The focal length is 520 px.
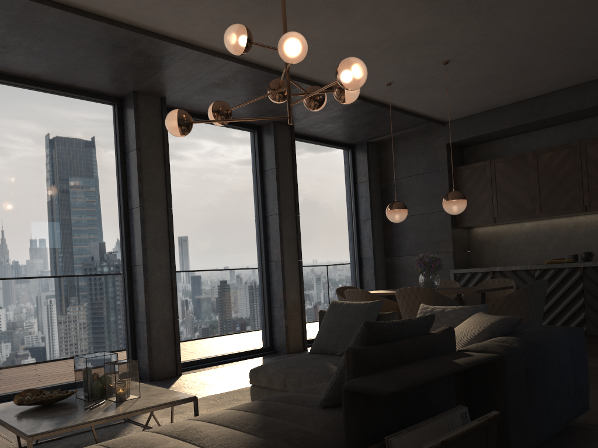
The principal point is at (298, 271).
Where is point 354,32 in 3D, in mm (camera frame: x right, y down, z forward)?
(474, -2054, 4430)

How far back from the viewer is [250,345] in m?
6.59

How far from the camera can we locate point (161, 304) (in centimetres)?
546

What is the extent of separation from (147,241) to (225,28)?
7.42 feet

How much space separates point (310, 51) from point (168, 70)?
53.3 inches

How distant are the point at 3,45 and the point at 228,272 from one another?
3.26m

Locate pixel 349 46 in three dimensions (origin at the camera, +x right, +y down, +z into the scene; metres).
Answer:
(0.46, -2.05, 4.70)

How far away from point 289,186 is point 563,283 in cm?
360

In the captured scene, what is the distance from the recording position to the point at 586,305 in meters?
6.02

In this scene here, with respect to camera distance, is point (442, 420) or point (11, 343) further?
point (11, 343)

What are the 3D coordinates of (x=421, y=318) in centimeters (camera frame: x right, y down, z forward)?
(58, 23, 246)

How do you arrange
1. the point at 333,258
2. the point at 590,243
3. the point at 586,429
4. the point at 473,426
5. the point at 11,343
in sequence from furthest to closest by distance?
the point at 333,258, the point at 590,243, the point at 11,343, the point at 586,429, the point at 473,426

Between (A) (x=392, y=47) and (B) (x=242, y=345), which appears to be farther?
(B) (x=242, y=345)

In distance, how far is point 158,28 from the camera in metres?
4.16

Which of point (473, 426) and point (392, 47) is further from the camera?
point (392, 47)

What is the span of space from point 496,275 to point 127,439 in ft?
19.1

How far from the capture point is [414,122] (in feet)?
23.3

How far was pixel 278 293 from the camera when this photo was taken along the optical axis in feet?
22.0

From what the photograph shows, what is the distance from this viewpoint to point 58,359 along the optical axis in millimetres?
4970

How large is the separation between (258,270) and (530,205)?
3625 millimetres

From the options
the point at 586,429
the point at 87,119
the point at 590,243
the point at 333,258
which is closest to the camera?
the point at 586,429

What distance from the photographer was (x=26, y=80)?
15.9 ft

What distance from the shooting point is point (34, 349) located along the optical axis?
4829 mm
